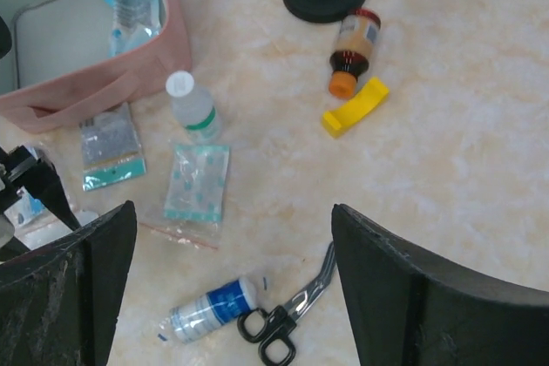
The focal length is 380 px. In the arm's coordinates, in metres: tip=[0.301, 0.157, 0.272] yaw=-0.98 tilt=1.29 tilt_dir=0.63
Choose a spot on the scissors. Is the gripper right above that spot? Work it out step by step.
Scissors: pixel (280, 320)
Where the gripper would land: (273, 281)
Gap right in the picture ≈ 0.007 m
Gap up in the picture ≈ -0.037 m
Picture right, in the arm's axes = (cos(yaw), sin(yaw)) = (cos(-0.98), sin(-0.98)) = (0.557, -0.830)
Picture up, in the arm's axes = (-sin(yaw), cos(yaw)) = (0.830, 0.557)
Move = gap right × picture right + gap up × picture up = 0.007 × (0.557, -0.830) + (-0.037) × (0.830, 0.557) = (-0.027, -0.026) m
Target = tip + move = (0.301, 0.157) + (-0.027, -0.026) = (0.274, 0.131) m
Length of the move = √((-0.027)² + (-0.026)²) = 0.037 m
Lined up (within 0.02 m)? 0.037 ≥ 0.02, so no
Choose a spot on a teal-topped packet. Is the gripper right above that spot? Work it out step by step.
Teal-topped packet: pixel (193, 204)
Where the gripper would land: (273, 281)
Gap right in the picture ≈ -0.085 m
Gap up in the picture ≈ 0.082 m
Picture right, in the arm's axes = (cos(yaw), sin(yaw)) = (cos(-0.98), sin(-0.98)) = (0.557, -0.830)
Picture up, in the arm's axes = (-sin(yaw), cos(yaw)) = (0.830, 0.557)
Move = gap right × picture right + gap up × picture up = -0.085 × (0.557, -0.830) + 0.082 × (0.830, 0.557) = (0.021, 0.116) m
Target = tip + move = (0.301, 0.157) + (0.021, 0.116) = (0.322, 0.273) m
Length of the move = √(0.021² + 0.116²) = 0.118 m
Lined up (within 0.02 m)? 0.118 ≥ 0.02, so no
